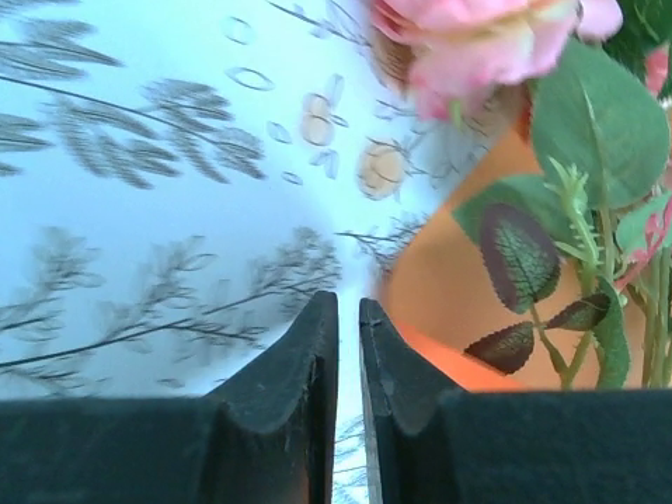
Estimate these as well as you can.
> Pixel column 80, row 23 or pixel column 490, row 237, which one's closer?
Options: pixel column 490, row 237 | pixel column 80, row 23
pixel column 80, row 23
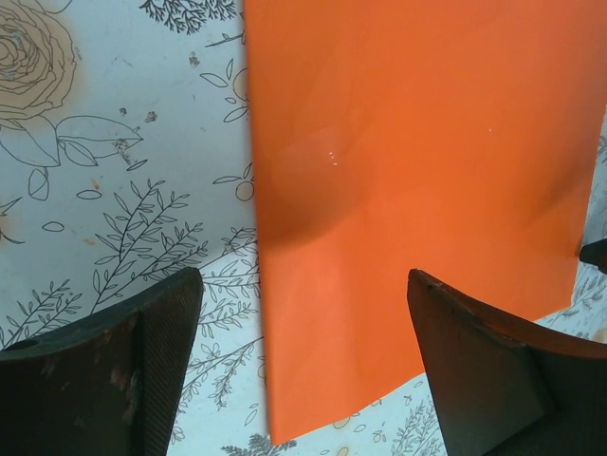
> Pixel column 329, row 156 or pixel column 138, row 363, which one's closer?
Options: pixel column 329, row 156 | pixel column 138, row 363
pixel column 138, row 363
